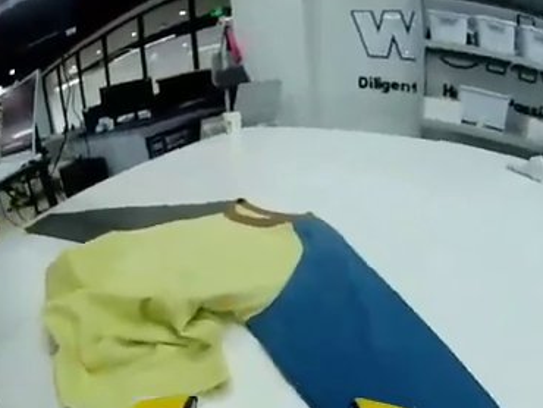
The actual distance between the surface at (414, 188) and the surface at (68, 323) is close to 56.7 cm.
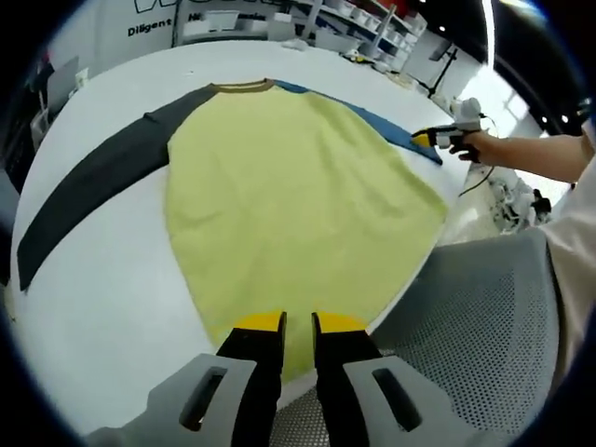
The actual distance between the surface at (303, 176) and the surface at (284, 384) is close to 20.4 cm.
